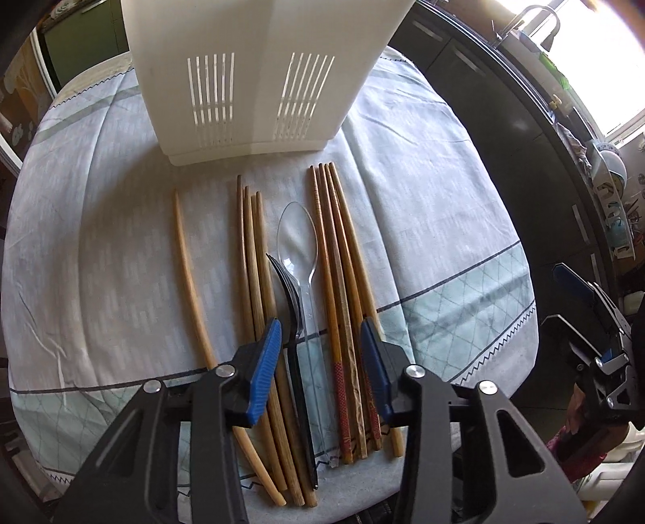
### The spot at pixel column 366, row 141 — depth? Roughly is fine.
about 212 millimeters

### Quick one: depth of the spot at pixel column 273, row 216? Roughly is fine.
about 168 millimeters

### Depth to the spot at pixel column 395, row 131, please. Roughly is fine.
about 229 millimeters

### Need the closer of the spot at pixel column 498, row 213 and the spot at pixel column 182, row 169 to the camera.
the spot at pixel column 182, row 169

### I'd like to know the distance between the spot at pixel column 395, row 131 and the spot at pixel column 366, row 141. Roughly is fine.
about 48 millimeters

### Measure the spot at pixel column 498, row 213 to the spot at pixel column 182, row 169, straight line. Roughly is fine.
about 343 millimeters

